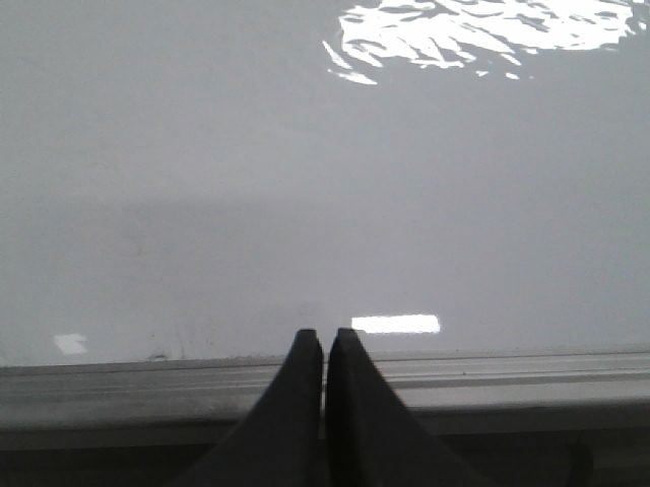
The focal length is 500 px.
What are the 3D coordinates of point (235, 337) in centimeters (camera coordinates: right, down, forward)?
(-3.2, 4.0, 17.5)

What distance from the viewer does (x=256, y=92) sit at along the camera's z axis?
186 millimetres

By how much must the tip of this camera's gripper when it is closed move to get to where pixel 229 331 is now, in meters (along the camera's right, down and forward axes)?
(-0.033, 0.005, 0.059)

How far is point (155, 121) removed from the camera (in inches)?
7.29

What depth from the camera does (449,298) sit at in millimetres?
177

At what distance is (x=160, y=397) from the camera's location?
0.163m

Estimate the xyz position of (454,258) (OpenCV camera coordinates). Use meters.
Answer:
(0.046, 0.012, 0.178)

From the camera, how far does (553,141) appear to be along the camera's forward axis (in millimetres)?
182

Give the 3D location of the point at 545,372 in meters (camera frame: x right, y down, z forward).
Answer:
(0.073, 0.049, 0.167)

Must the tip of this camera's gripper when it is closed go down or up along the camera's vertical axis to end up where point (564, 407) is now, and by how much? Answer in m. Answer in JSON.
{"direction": "down", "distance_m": 0.026}

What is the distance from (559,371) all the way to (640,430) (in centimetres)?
4.4

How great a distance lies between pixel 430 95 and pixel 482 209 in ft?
0.151

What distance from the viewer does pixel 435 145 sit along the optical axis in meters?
0.183

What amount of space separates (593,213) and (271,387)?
0.143 m

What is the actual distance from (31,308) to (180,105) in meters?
0.089

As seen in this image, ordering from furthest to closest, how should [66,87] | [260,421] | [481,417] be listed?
[66,87]
[481,417]
[260,421]

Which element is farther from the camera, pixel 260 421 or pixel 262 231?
pixel 262 231

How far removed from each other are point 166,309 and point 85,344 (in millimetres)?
29

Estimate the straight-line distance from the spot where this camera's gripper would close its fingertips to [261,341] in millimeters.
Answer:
63

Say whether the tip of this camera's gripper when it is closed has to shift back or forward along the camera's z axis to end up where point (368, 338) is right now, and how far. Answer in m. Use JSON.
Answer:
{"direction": "forward", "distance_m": 0.058}

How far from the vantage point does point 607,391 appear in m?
0.163

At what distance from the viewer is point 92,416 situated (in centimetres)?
15.8

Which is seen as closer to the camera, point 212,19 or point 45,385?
point 45,385

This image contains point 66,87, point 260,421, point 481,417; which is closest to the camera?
point 260,421

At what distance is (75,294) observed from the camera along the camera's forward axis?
0.583 ft

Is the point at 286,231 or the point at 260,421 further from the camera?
the point at 286,231
